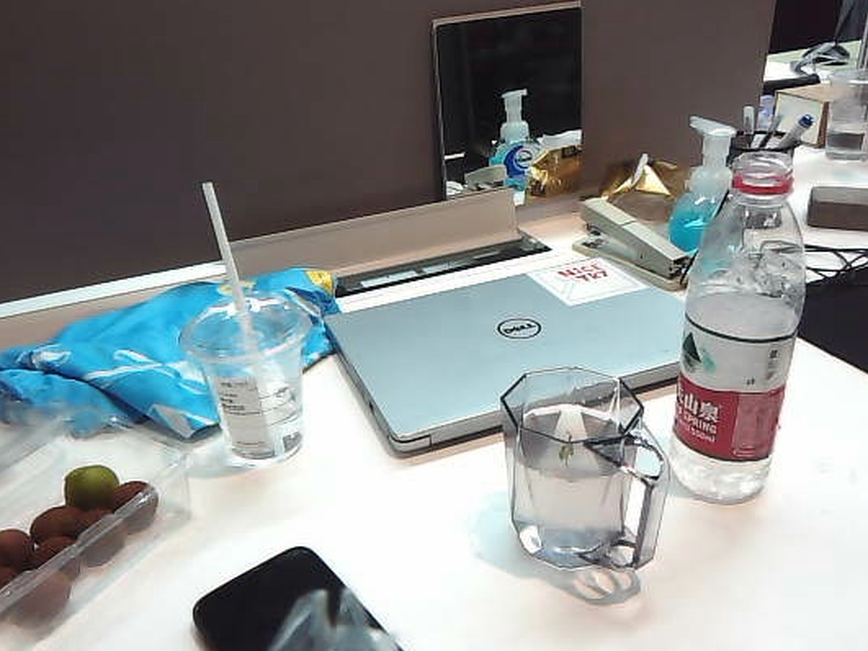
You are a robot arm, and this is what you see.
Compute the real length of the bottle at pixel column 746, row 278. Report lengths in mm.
227 mm

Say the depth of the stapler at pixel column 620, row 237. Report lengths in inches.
33.1 in

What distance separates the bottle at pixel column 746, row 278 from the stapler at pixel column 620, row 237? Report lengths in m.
0.419 m

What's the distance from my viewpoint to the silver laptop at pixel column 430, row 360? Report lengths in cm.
65.0 cm

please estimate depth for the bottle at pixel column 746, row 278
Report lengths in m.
0.430 m

